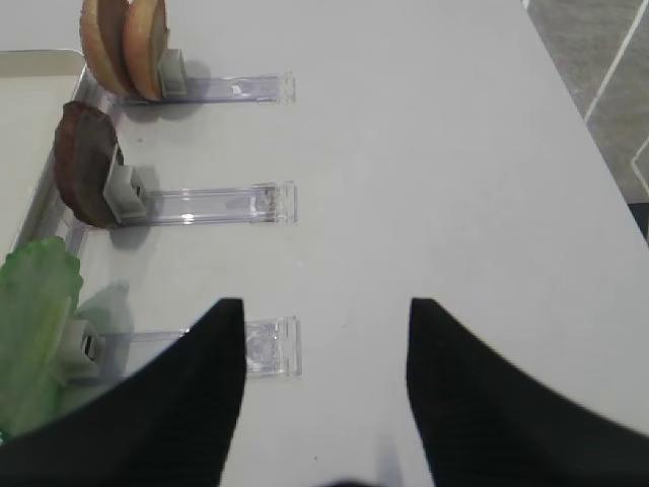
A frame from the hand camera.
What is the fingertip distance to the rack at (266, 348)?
The gap is 0.22 m.
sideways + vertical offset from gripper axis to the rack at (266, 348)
Move 0.04 m left and 0.13 m down.
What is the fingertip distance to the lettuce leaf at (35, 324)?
The gap is 0.22 m.
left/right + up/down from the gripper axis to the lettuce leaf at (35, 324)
Go 0.16 m left and 0.08 m down.
